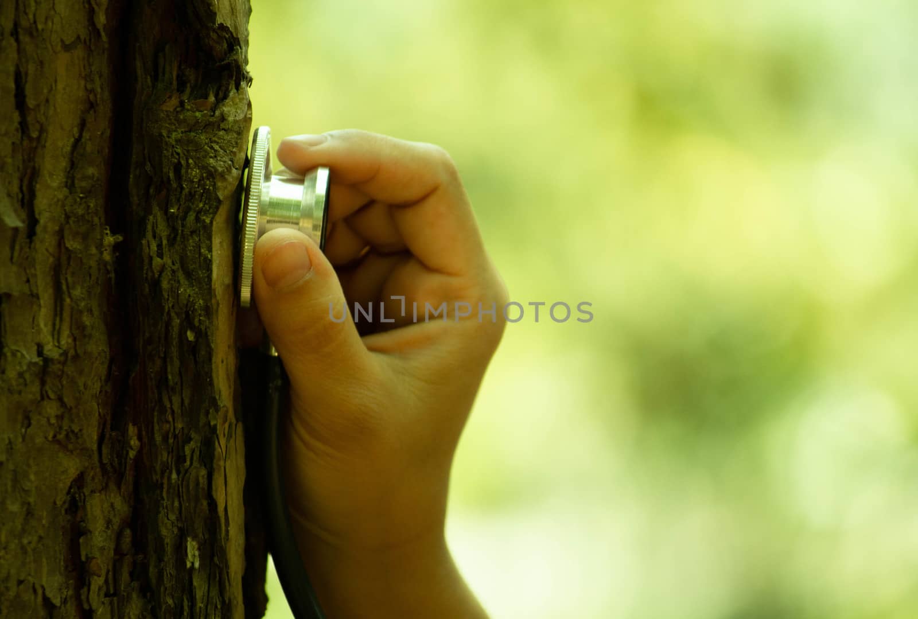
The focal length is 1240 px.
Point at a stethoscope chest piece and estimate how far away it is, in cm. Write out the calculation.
Position in the image: (277, 205)
Edges: (248, 306), (270, 129)
Size in the image = √((270 − 248)² + (306 − 129)²) = 178 px
Actual size ≈ 4.5 cm
Depth = focal length × actual size / size in the image = 1240 × 4.5 / 178 = 31.3 cm
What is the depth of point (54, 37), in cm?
26.4
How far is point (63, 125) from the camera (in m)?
0.268
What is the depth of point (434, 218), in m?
0.381
